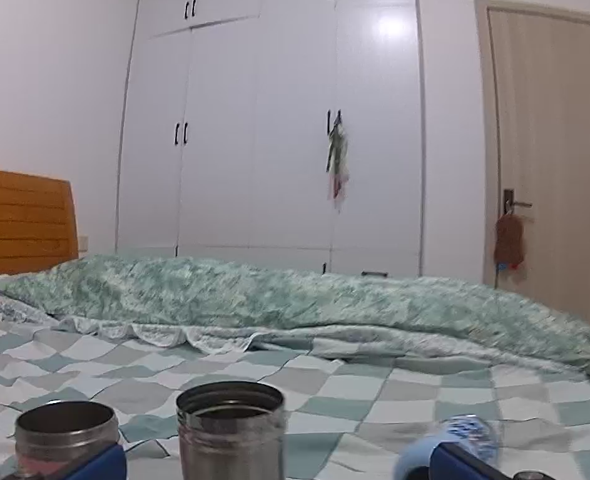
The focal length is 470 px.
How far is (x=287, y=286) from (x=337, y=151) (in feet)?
4.17

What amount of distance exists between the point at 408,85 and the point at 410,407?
191.5 centimetres

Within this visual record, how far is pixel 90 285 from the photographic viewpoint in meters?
1.33

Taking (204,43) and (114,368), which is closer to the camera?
(114,368)

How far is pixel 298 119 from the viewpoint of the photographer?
7.774 ft

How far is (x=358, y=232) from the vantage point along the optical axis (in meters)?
2.25

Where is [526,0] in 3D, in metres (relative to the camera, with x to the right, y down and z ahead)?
(1.222, -1.359, 2.051)

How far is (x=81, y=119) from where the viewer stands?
7.730 feet

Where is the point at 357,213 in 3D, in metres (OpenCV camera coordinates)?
(0.303, -0.132, 2.259)

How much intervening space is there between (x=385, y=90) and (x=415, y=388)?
1823 millimetres

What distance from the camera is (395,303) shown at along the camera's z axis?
1.03 m

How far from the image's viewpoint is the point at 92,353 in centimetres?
92.3

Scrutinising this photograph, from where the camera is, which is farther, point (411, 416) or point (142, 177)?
point (142, 177)

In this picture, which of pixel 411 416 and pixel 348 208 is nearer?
pixel 411 416

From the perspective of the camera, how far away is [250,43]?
246.9 cm

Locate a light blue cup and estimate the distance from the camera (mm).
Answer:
(411, 469), 360 mm

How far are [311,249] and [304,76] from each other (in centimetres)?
92.8

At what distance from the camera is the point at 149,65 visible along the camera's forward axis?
266.6 cm
